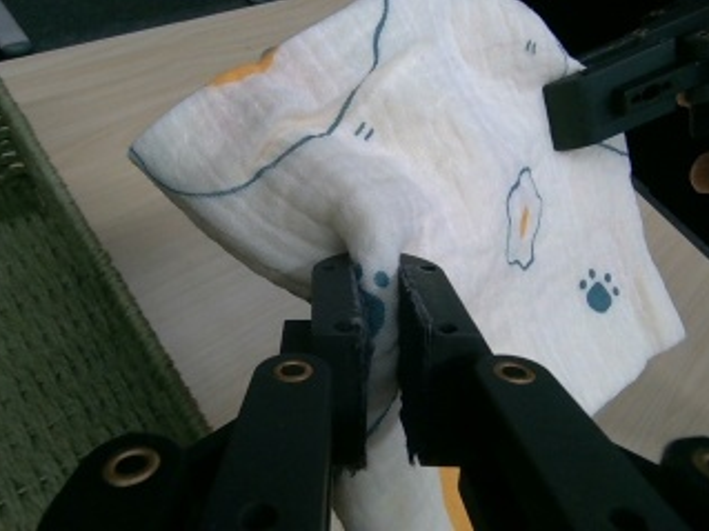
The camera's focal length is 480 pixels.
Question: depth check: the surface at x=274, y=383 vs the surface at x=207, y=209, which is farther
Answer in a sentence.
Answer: In this photo, of the surface at x=274, y=383 and the surface at x=207, y=209, the more distant one is the surface at x=207, y=209.

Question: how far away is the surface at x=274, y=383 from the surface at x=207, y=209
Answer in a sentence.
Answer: The distance from the surface at x=207, y=209 to the surface at x=274, y=383 is 4.2 cm.

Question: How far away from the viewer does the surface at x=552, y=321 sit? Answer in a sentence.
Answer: As far as I can tell, the surface at x=552, y=321 is 14.4 cm from the camera.

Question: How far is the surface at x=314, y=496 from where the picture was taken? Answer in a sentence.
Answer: The depth of the surface at x=314, y=496 is 4.8 cm.

